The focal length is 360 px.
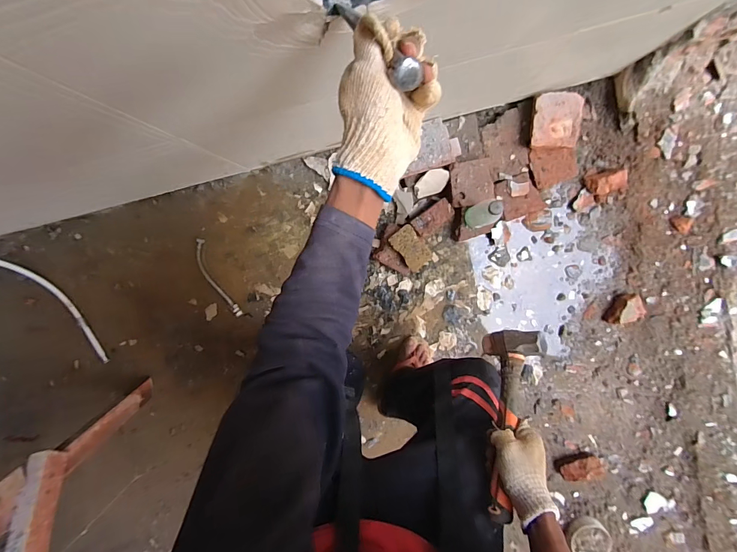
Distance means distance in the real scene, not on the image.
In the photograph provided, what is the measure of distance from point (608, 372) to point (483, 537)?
2.341 feet

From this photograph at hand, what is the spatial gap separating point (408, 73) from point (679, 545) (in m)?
1.45

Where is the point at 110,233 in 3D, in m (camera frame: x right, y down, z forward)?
(-0.707, -0.117, 0.973)

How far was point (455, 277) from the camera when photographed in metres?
0.98

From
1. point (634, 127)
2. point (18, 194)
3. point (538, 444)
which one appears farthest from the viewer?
point (634, 127)

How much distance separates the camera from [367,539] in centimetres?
45.8

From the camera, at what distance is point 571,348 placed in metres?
0.98

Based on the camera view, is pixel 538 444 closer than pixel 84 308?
Yes

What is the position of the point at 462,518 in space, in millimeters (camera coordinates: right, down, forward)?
(131, 340, 498)

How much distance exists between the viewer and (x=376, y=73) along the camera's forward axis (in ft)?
0.90

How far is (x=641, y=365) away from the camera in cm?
97.1

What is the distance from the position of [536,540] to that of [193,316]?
0.92 m

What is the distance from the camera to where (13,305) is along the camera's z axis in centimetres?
97.5

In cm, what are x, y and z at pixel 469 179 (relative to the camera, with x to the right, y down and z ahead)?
(24.2, -23.3, 85.6)

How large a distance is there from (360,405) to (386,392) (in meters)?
0.15

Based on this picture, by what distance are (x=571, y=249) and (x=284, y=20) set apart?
2.896ft

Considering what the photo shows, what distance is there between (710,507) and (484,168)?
1.12 metres

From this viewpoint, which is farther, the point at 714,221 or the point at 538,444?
the point at 714,221

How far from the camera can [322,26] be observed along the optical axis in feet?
1.27

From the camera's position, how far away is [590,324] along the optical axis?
3.185 ft

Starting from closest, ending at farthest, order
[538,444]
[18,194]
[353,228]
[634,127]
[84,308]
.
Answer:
1. [353,228]
2. [538,444]
3. [18,194]
4. [634,127]
5. [84,308]

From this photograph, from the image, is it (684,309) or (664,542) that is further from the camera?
(664,542)

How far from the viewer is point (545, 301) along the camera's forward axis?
97.1 centimetres
